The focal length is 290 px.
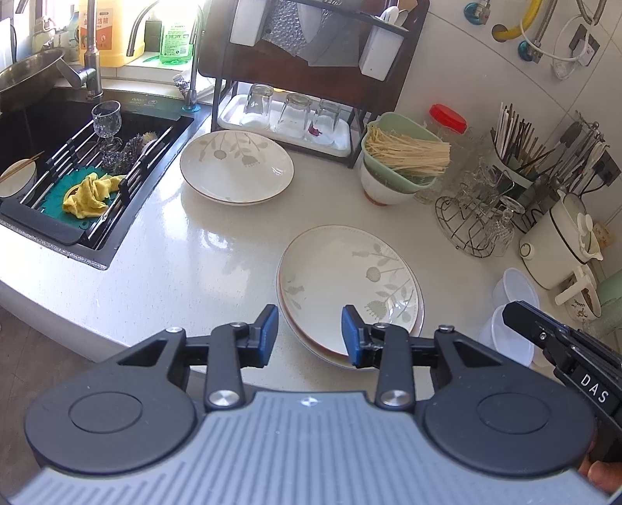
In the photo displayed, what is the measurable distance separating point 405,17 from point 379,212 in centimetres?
35.2

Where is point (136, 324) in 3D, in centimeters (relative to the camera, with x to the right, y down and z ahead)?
(-19.9, 9.1, 28.0)

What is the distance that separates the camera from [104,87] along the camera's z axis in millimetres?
542

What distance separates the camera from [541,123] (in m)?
0.544

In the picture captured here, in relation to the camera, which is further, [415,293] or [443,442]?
[415,293]

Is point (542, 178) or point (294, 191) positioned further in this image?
point (542, 178)

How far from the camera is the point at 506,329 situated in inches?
16.27

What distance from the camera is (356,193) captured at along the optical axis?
1.736 ft

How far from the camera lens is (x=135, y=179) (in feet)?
1.434

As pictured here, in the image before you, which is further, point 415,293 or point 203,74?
point 203,74

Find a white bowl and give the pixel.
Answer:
(383, 188)

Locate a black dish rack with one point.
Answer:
[295,77]

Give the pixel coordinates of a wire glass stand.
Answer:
(472, 229)

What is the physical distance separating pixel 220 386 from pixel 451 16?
2.277 feet

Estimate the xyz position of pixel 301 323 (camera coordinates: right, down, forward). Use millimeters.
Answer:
(-12, 95, 338)

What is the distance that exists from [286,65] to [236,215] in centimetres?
31.3

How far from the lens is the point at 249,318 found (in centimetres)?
33.1

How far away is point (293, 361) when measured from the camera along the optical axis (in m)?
0.314

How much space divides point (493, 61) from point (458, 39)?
10.1 cm

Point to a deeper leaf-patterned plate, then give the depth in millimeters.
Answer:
(236,167), 477 millimeters

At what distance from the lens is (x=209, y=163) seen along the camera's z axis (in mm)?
460
